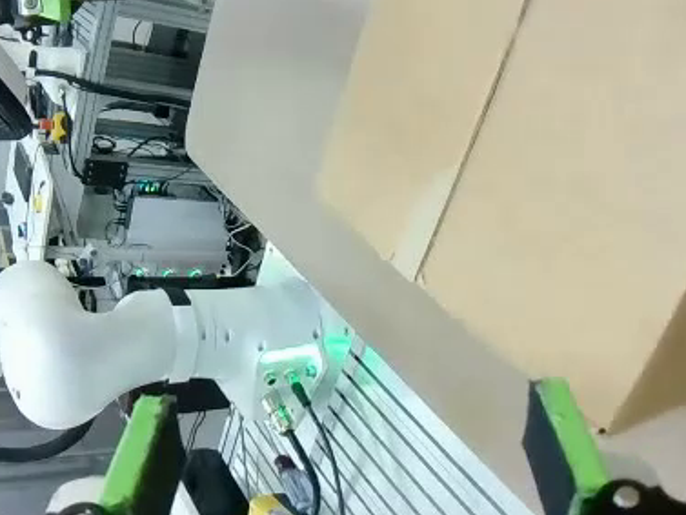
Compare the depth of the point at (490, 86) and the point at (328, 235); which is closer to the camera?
the point at (490, 86)

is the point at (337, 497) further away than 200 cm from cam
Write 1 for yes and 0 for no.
0

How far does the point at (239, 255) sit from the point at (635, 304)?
about 209.2 cm

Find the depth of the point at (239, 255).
about 227.8 cm

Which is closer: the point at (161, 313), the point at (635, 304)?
the point at (635, 304)

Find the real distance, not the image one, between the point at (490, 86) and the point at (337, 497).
about 57.1 cm

